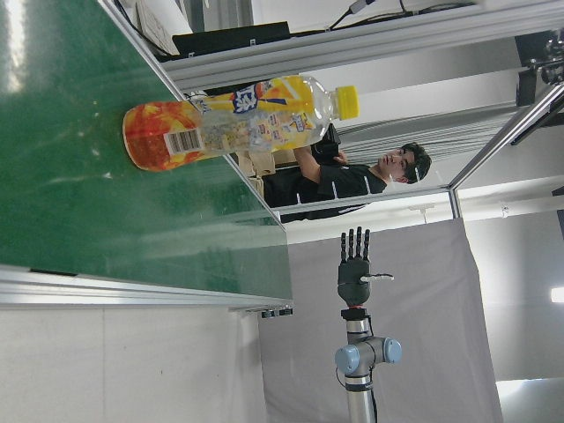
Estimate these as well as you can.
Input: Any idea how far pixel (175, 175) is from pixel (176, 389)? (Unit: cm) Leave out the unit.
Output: 56.2
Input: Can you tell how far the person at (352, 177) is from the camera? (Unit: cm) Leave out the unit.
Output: 196.1
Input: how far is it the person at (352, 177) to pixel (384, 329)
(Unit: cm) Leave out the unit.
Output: 71.4
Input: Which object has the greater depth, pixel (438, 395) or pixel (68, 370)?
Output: pixel (438, 395)
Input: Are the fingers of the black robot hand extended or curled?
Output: Extended
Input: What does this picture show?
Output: A sideways view of a green table with a yellow-capped plastic bottle on it, with a person in dark clothes and a robot arm with a black hand in the background.
